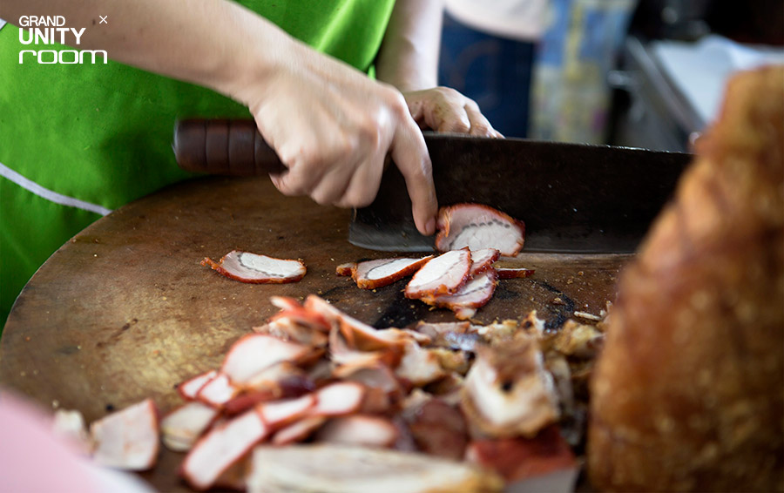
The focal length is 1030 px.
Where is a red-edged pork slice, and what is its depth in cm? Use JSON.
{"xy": [257, 267], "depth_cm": 68.5}
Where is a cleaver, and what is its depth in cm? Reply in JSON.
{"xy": [480, 175], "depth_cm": 70.3}
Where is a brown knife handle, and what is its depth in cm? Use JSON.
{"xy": [224, 148], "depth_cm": 67.5}
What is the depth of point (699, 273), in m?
0.448
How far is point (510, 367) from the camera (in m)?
0.508
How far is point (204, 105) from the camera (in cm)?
78.1
